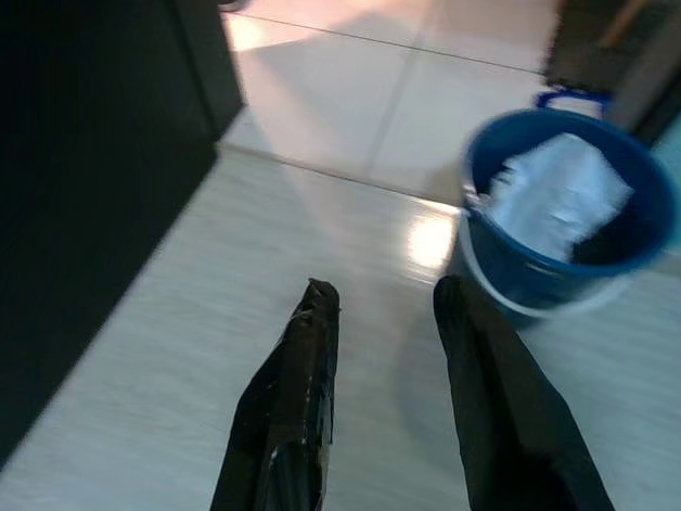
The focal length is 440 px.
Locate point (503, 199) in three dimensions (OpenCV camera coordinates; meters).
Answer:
(0.257, -0.088, 0.695)

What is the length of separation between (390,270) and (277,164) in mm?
358

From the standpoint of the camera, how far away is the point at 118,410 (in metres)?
0.73

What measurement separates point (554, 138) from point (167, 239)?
2.393 feet

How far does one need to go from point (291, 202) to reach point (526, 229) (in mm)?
471

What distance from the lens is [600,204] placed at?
650mm

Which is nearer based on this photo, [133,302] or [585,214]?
[585,214]

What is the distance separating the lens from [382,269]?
85.6 cm

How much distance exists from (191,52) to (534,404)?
3.000 feet

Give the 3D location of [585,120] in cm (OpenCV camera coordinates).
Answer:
(36.1, -19.9, 64.9)

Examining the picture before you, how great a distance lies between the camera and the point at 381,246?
2.889 ft

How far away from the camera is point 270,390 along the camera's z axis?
69mm

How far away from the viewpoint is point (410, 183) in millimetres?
959

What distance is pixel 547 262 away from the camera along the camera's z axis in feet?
1.74

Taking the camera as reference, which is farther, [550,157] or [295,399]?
[550,157]

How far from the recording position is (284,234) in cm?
89.7

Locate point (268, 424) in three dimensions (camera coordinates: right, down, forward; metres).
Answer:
(-0.010, 0.025, 0.064)

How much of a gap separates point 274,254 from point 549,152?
0.52m

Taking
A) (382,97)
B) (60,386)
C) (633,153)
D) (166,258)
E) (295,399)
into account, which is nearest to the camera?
(295,399)

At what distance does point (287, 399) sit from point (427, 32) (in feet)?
4.48

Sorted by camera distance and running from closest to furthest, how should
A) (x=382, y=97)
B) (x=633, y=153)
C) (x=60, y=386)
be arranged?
(x=633, y=153) < (x=60, y=386) < (x=382, y=97)

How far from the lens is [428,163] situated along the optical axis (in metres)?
0.99
